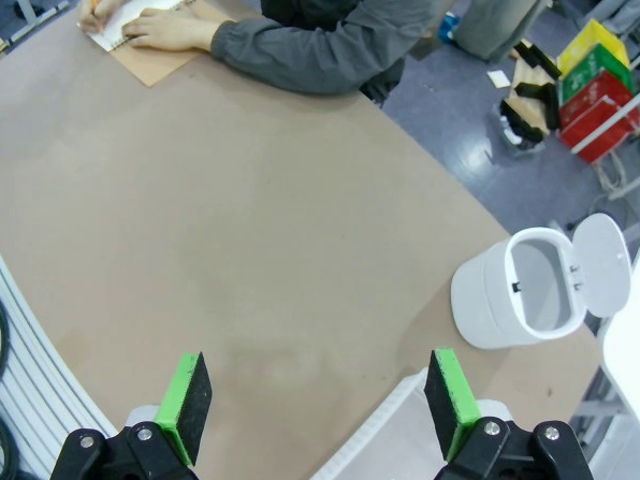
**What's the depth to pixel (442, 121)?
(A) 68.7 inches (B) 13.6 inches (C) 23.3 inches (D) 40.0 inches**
(A)

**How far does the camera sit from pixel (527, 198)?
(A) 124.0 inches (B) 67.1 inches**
(B)

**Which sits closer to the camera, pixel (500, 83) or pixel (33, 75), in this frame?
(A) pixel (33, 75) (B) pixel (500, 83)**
(A)

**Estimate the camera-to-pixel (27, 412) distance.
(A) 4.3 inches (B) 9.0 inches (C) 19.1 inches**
(C)

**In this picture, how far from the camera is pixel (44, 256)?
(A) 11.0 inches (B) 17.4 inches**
(B)

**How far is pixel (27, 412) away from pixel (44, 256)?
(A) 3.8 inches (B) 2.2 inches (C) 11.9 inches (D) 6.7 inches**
(C)

